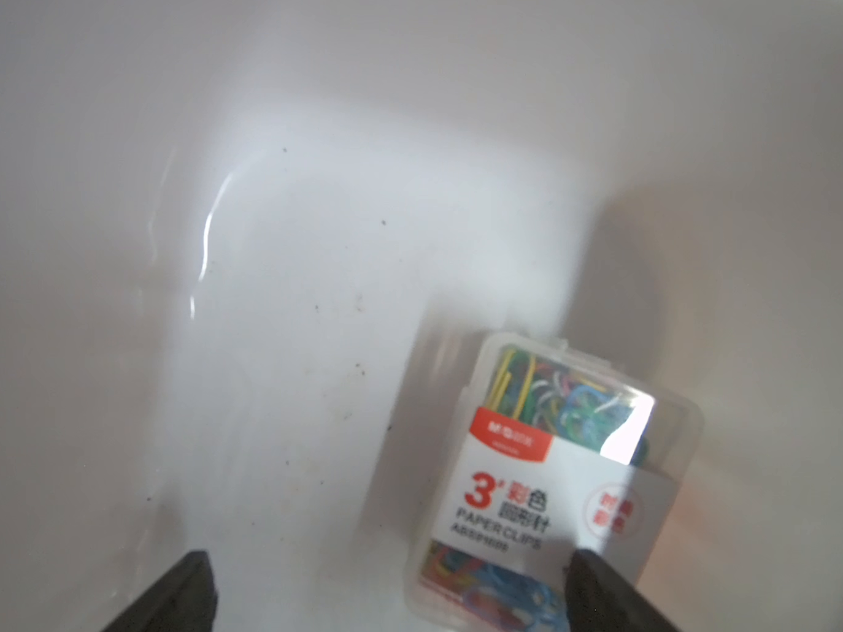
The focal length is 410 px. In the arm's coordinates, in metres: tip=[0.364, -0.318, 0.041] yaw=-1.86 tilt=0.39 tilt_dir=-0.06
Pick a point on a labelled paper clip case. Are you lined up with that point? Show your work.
Labelled paper clip case: at (569, 449)
Spot straight below the gripper: (393, 516)
Error right in the picture ≈ 0.040 m
Error up in the picture ≈ 0.027 m
Picture right, in the arm's axes = (cos(yaw), sin(yaw)) = (cos(-1.86), sin(-1.86)) = (-0.285, -0.958)
Picture up, in the arm's axes = (-sin(yaw), cos(yaw)) = (0.958, -0.285)
Move = error right * picture right + error up * picture up = 0.040 * (-0.285, -0.958) + 0.027 * (0.958, -0.285) = (0.014, -0.046) m
Goal = tip + move = (0.364, -0.318) + (0.014, -0.046) = (0.378, -0.364) m
Length of the move = sqrt(0.014^2 + (-0.046)^2) = 0.048 m
Lined up (within 0.02 m)? 0.048 >= 0.02, so no
